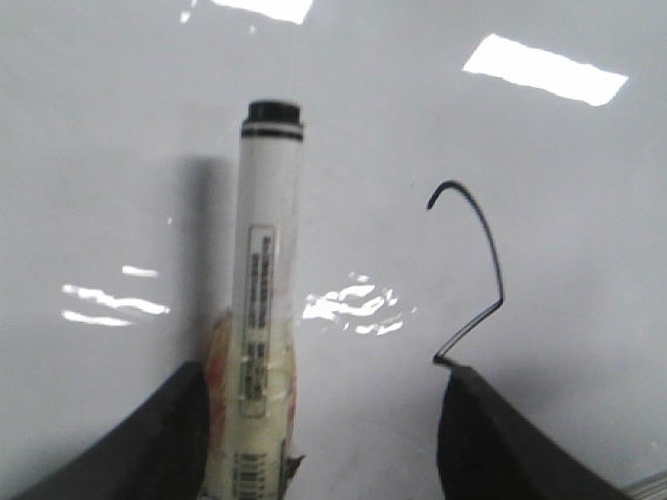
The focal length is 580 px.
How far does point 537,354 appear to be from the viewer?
0.24 m

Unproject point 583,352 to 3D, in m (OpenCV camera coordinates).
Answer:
(0.107, 0.044, 0.255)

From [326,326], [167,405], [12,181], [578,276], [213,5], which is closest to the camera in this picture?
[167,405]

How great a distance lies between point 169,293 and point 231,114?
0.05 m

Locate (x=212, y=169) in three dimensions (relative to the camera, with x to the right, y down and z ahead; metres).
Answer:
(-0.032, -0.021, 0.153)

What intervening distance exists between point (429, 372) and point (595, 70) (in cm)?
15.3

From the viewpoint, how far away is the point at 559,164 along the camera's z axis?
0.24m

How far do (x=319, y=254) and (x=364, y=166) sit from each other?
0.103ft

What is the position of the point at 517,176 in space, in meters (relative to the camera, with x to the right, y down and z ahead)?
(0.070, -0.028, 0.225)

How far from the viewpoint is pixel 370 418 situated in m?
0.19

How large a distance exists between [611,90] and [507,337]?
125 mm

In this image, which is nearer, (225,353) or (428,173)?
(225,353)

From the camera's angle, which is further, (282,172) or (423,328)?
(423,328)

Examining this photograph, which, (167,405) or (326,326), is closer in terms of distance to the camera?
(167,405)

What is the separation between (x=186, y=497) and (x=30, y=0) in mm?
108

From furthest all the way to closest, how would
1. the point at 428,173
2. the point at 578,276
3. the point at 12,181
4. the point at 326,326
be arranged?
1. the point at 578,276
2. the point at 428,173
3. the point at 326,326
4. the point at 12,181

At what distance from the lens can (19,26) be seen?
0.415 feet

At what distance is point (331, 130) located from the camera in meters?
0.17

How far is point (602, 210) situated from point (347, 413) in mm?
153

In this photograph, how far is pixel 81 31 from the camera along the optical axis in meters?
0.13

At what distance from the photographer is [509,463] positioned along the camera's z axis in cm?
8.0

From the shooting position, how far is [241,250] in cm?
13.7

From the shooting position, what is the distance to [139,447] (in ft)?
0.27
